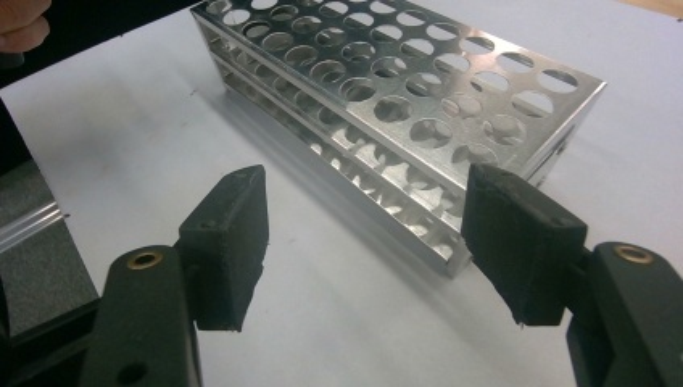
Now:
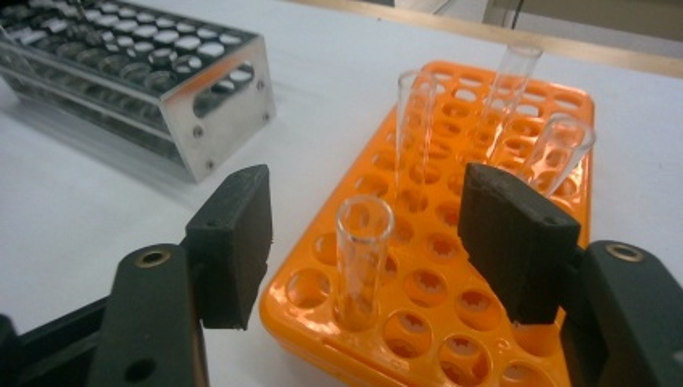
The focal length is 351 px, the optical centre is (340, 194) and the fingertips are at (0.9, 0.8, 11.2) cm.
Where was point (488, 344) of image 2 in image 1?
out of view
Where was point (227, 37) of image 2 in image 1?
[555, 81]
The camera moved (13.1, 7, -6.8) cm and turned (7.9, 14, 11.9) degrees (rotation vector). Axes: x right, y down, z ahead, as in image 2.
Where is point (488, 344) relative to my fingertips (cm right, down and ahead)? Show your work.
In image 1: out of view, so can't triangulate
Depth ≈ 13.1 cm
Right of the camera = (x - centre x) · depth / focal length = (488 - 340) · 13.1 / 351 = 5.5 cm
Down from the camera = (y - centre y) · depth / focal length = (344 - 194) · 13.1 / 351 = 5.6 cm
Offset = (right, down, depth) - fingertips = (5.5, 5.6, 13.1) - (0.9, 0.8, 11.2) = (4.6, 4.8, 1.9) cm
Would closing now pinch that exact spot? no
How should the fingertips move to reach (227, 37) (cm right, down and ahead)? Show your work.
In image 1: (555, 81)
Lens distortion: small
With the camera's turn undone = (555, 81) rotated by (-7.9, -14, -11.9) degrees = (427, 113)
Disparity in x = 427 - 227 = 200 px
Pixels from centre = 427 - 340 = 87 px
Depth = (focal length · move right - pixels from centre · move ahead) / disparity = (351 · 13.1 - 87 · (-6.8)) / 200 = (4598.1 - (-591.6)) / 200 = 5189.7 / 200 = 25.9 cm
Right of the camera = (x - centre x) · depth / focal length = (227 - 340) · 25.9 / 351 = -8.3 cm
Down from the camera = (y - centre y) · depth / focal length = (37 - 194) · 25.9 / 351 = -11.6 cm
Offset = (right, down, depth) - fingertips = (-8.3, -11.6, 25.9) - (0.9, 0.8, 11.2) = (-9.2, -12.4, 14.7) cm
Would closing now pinch that exact spot? no
